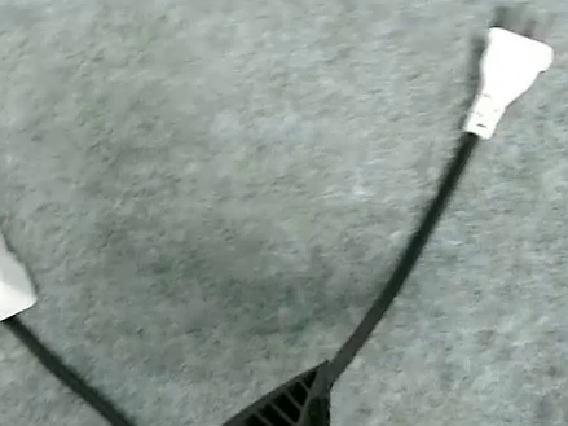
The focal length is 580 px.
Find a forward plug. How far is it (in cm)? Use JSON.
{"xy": [509, 67], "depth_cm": 21.3}
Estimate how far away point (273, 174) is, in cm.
23.6
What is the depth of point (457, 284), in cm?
21.3
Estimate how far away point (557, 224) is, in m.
0.211
